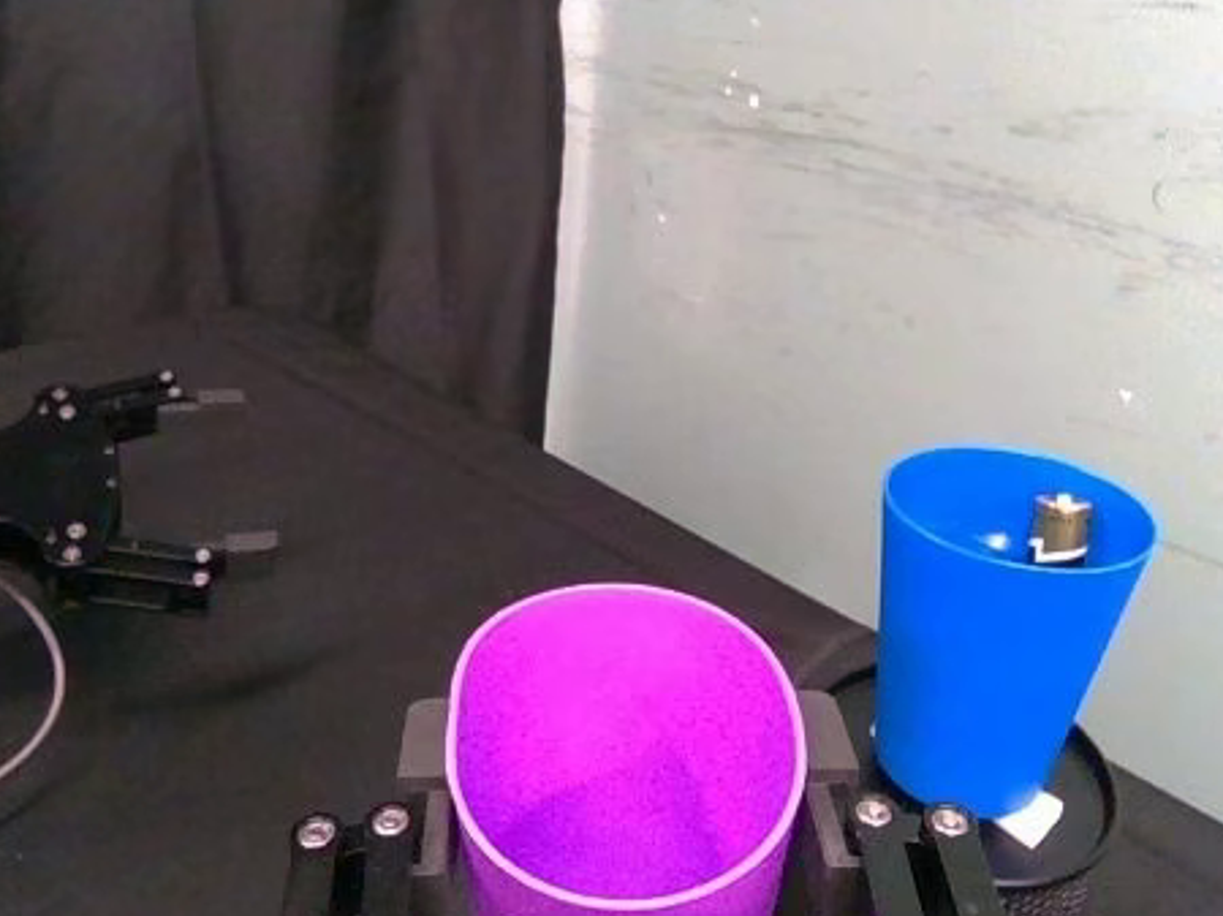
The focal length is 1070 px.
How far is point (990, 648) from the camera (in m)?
0.245
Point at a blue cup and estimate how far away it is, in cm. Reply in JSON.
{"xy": [993, 634], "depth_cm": 24.3}
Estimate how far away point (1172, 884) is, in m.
0.379
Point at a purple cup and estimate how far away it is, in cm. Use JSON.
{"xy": [626, 721], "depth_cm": 16.7}
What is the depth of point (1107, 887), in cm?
37.7
